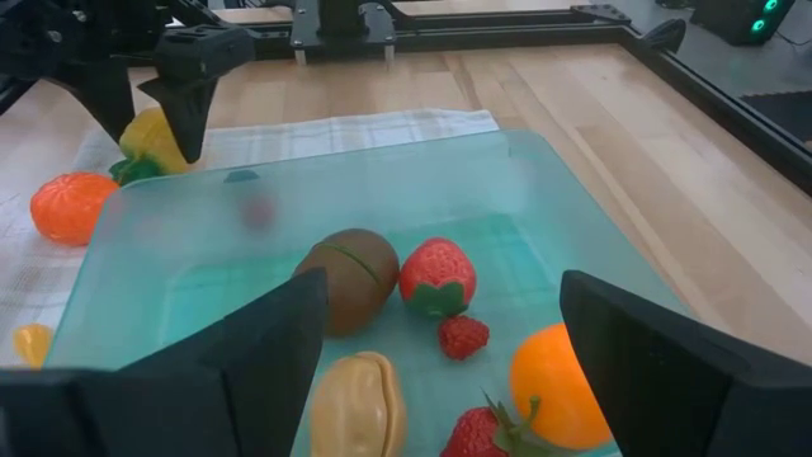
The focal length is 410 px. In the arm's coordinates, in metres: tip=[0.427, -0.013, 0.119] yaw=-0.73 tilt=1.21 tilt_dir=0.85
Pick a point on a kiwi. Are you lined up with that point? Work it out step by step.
Kiwi: at (349, 279)
Spot straight below the gripper: below the picture
Error right in the picture: about -0.040 m
Error up in the picture: about 0.072 m
Picture right, in the arm's axes = (cos(yaw), sin(yaw)) = (cos(-0.73), sin(-0.73)) = (0.745, -0.667)
Picture up, in the arm's axes = (-sin(yaw), cos(yaw)) = (0.667, 0.745)
Move = error right * picture right + error up * picture up = -0.040 * (0.745, -0.667) + 0.072 * (0.667, 0.745) = (0.018, 0.080) m
New position = tip + move = (0.427, -0.013) + (0.018, 0.080) = (0.445, 0.067) m
Distance to move = sqrt(0.018^2 + 0.080^2) = 0.082 m
Lined up (within 0.02 m)? 0.082 >= 0.02, so no
